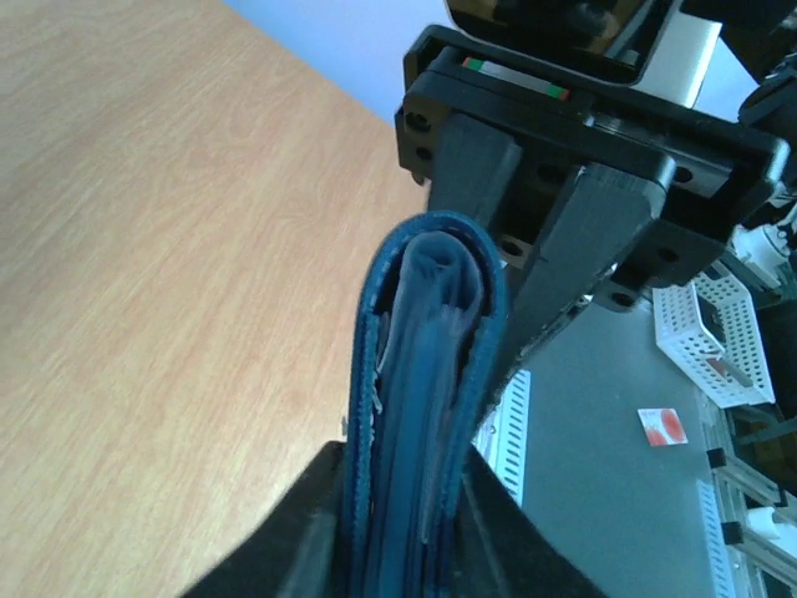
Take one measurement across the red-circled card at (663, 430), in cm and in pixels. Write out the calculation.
True size ≈ 5.3 cm
Edges: (657, 409), (668, 444)
Apparent size = √((668 - 657)² + (444 - 409)²) = 37 px
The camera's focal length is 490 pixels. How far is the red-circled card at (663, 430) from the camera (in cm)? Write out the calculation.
Depth = focal length × true size / apparent size = 490 × 5.3 / 37 = 70.2 cm
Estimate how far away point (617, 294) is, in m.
0.159
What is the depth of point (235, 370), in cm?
42.7
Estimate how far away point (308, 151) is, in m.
0.607
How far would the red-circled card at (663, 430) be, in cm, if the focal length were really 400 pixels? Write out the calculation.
Depth = focal length × true size / apparent size = 400 × 5.3 / 37 = 57.3 cm
